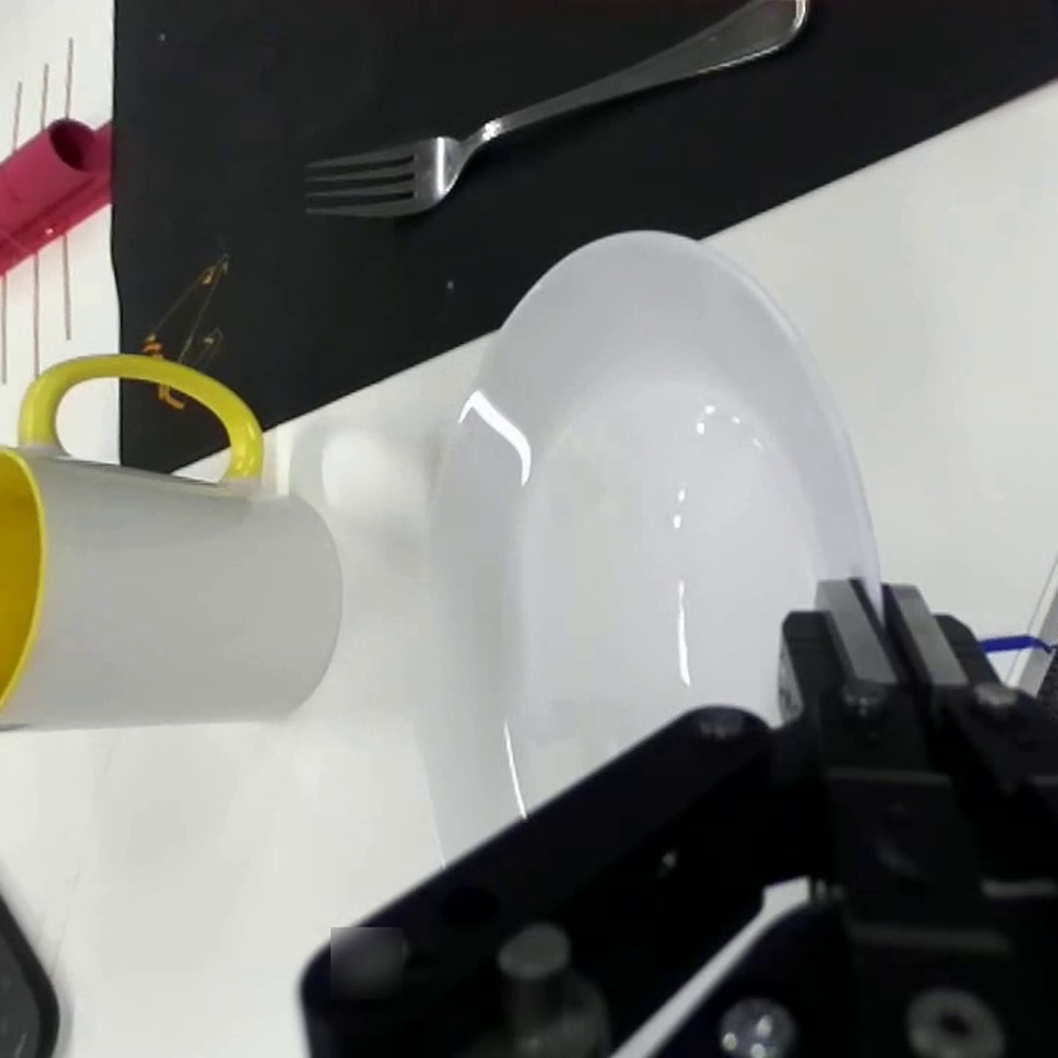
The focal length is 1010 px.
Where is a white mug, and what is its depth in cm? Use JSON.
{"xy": [177, 601], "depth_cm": 29.3}
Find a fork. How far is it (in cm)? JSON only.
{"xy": [614, 88], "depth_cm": 29.6}
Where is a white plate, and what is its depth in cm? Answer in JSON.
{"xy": [631, 470], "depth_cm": 25.0}
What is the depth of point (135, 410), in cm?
42.9
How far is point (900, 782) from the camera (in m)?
0.103
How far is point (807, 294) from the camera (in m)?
0.259
